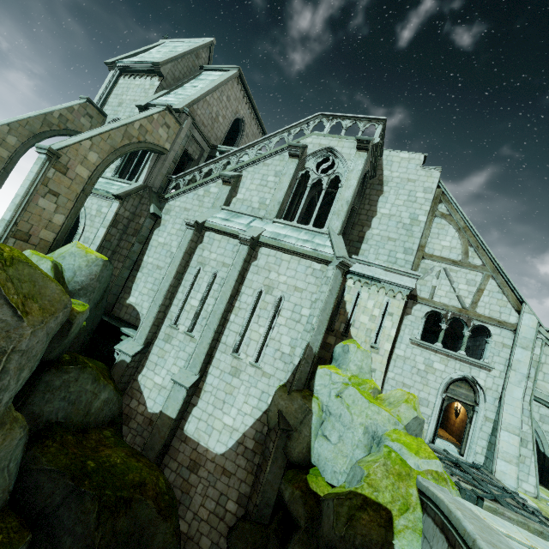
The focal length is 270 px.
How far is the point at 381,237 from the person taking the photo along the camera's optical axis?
14.7 meters

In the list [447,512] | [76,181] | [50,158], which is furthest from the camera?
[76,181]

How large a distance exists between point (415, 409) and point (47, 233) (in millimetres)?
16043

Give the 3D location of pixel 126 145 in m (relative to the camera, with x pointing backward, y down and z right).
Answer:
(-14.05, -6.61, -7.58)

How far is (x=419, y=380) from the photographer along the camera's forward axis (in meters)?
12.9

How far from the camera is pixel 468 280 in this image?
13.5 metres

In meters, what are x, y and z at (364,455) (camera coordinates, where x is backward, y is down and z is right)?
(-7.87, 5.20, 2.60)

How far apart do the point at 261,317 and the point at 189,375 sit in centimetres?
369

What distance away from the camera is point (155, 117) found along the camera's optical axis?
15.2 metres

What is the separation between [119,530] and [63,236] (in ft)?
38.1

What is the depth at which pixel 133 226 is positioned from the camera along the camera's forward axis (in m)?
15.6

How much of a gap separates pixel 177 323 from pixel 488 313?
47.6 feet

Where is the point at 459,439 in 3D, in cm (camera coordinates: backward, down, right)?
(-1527, 919, 1029)

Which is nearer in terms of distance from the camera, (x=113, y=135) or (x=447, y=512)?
(x=447, y=512)

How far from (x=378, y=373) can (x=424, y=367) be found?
2369 mm

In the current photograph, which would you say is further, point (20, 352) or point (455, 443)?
point (455, 443)

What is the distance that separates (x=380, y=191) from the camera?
15.5 m

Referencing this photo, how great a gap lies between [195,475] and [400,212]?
1526 centimetres

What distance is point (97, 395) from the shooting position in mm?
9930

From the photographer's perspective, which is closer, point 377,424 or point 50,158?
point 377,424

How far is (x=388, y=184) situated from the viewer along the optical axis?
15.4 m

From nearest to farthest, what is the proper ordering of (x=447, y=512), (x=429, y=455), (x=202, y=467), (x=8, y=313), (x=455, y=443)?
(x=447, y=512)
(x=8, y=313)
(x=429, y=455)
(x=202, y=467)
(x=455, y=443)

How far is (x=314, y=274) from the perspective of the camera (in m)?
11.5
